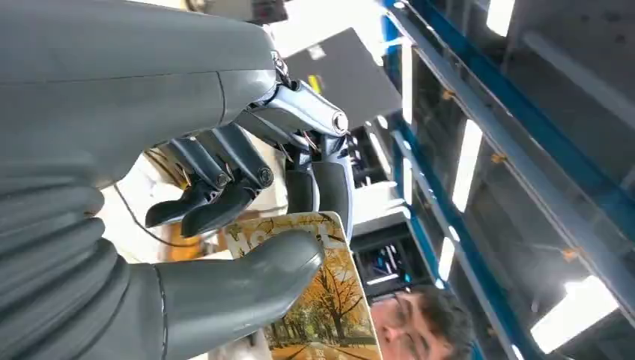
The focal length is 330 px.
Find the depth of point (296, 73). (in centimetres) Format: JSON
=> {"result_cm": 76.0}
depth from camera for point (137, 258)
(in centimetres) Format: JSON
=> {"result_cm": 47.4}
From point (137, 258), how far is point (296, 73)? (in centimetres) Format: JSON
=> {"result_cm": 51.3}
